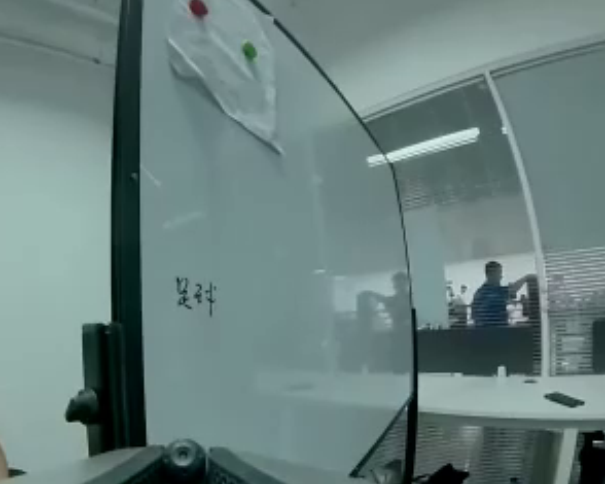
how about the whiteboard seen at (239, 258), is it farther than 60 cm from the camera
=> no
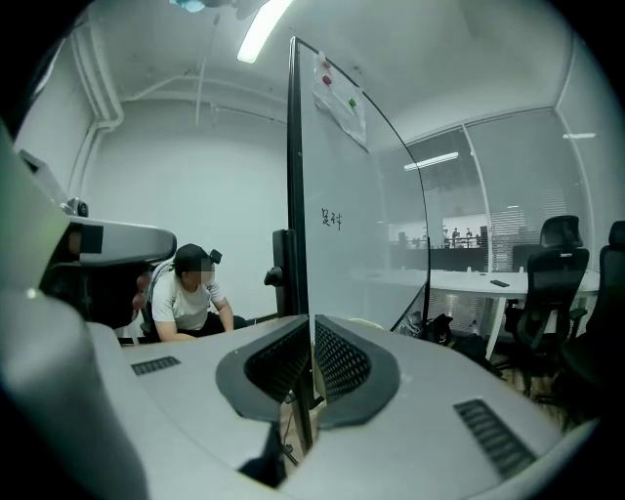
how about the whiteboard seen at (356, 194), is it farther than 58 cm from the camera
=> no
